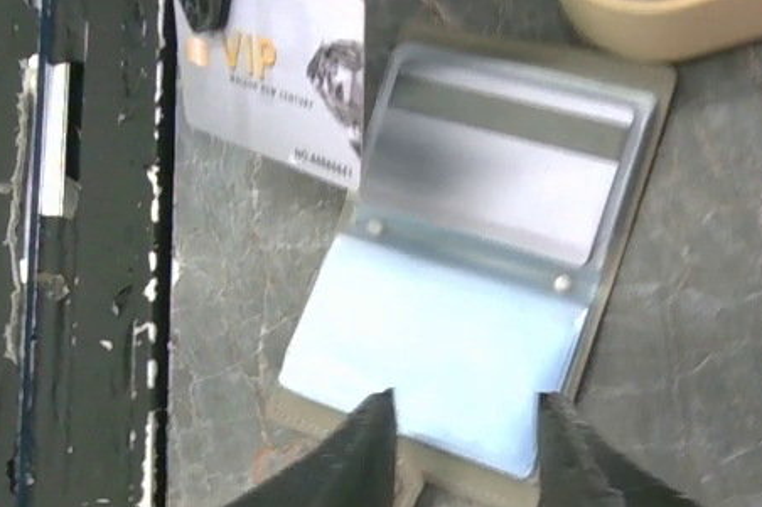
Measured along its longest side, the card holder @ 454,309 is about 15.4 cm.
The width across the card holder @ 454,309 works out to 9.7 cm.
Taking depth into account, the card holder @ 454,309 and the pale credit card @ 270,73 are 9.3 cm apart.
